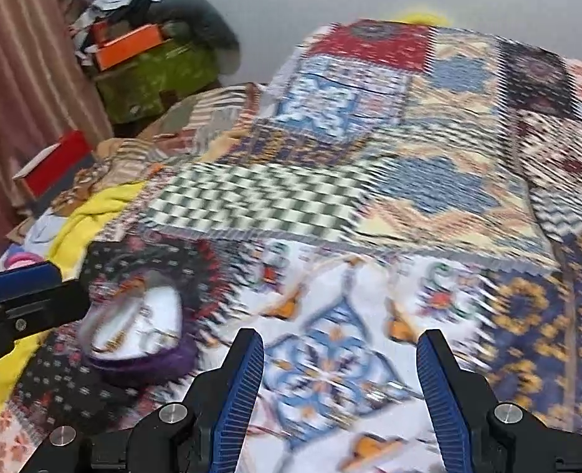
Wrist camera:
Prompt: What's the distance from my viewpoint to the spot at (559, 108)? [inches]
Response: 20.3 inches

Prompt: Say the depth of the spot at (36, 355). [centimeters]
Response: 32.8 centimeters

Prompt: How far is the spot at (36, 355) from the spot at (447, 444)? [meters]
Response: 0.405 meters

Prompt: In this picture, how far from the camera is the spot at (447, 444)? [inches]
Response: 3.0 inches

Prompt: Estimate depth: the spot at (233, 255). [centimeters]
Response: 34.5 centimeters

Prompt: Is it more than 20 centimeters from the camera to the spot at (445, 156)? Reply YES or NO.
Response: YES

